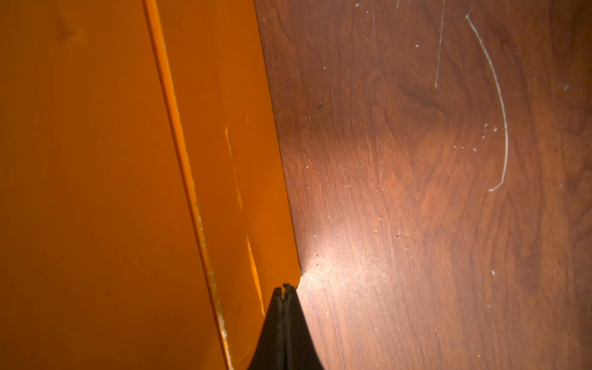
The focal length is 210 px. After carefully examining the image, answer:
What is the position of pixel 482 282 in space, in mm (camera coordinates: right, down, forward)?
(151, 73, 161)

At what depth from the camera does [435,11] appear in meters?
0.148

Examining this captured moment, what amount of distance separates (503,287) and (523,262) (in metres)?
0.022

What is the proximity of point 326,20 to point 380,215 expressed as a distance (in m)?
0.159

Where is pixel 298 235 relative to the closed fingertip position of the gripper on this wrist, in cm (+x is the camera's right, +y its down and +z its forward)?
(1.0, -0.2, 11.1)

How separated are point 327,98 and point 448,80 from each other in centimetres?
8.8

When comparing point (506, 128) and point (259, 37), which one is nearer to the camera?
point (506, 128)

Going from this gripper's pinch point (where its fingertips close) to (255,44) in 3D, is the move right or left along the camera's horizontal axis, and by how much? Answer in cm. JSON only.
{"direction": "left", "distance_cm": 2.9}

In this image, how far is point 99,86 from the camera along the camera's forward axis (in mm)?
69

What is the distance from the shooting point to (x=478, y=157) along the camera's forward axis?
151mm

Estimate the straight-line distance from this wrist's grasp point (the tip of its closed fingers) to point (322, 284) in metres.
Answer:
0.122

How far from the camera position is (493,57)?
141 mm

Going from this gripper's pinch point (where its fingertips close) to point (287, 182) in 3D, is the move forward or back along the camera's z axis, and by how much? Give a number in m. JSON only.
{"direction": "forward", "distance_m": 0.107}

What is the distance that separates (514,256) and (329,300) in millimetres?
148

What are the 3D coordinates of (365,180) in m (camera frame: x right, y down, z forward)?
(0.067, -0.001, 0.179)

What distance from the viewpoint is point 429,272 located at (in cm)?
17.2

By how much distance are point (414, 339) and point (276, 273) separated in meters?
0.139

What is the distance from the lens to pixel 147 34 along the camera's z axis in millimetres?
86

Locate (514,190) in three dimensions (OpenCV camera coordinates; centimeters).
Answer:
(16.1, 0.5, 14.7)

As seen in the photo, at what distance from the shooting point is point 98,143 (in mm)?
69

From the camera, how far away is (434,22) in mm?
149

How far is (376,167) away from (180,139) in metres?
0.147

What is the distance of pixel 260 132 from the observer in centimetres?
16.9

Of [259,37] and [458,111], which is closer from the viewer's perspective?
[458,111]
